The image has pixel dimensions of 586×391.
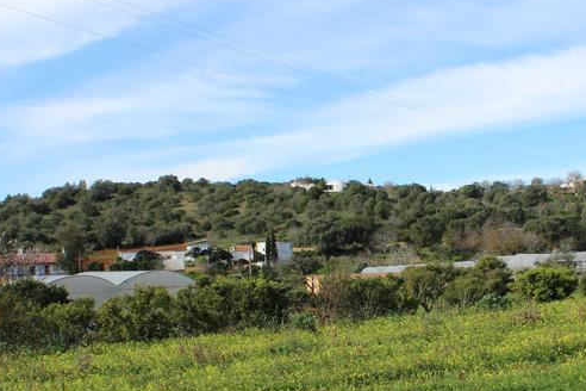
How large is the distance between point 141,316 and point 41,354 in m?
3.55

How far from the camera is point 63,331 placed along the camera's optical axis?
64.8ft

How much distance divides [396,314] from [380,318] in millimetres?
1664

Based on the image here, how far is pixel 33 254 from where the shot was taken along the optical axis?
135ft

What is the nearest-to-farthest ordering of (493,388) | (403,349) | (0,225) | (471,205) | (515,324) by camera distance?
(493,388)
(403,349)
(515,324)
(0,225)
(471,205)

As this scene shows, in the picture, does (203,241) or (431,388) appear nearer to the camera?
(431,388)

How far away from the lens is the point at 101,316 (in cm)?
2075

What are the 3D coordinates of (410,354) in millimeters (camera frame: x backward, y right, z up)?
(-13180, 1782, -2411)

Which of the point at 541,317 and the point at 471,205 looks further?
the point at 471,205

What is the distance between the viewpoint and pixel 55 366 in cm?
1463

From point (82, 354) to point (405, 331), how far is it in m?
5.85

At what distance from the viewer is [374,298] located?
22218 mm

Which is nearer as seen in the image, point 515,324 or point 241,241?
point 515,324

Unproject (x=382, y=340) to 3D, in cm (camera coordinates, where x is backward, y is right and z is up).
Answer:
(-1557, 161, -259)

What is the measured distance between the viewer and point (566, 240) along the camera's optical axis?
58.0 m

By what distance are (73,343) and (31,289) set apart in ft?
18.5

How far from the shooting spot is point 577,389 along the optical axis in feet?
31.0

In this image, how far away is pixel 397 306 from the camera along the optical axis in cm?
2293

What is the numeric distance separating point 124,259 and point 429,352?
3989cm

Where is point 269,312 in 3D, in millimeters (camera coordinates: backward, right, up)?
(-21176, -535, -2820)

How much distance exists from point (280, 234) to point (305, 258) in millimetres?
15237

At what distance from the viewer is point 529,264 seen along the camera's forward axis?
42.7 m

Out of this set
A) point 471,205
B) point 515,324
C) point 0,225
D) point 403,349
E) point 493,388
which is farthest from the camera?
point 471,205
